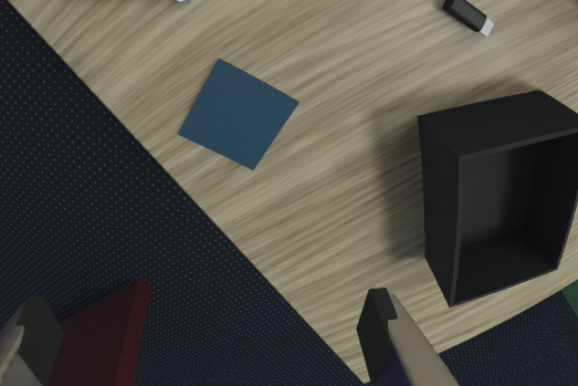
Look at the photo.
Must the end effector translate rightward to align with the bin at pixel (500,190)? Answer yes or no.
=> yes
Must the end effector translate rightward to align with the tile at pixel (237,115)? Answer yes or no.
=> yes
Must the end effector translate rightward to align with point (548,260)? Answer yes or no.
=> yes
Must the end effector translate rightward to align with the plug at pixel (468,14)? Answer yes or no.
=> yes
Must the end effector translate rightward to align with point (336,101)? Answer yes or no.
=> yes
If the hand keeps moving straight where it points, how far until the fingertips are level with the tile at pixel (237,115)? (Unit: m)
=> 0.20
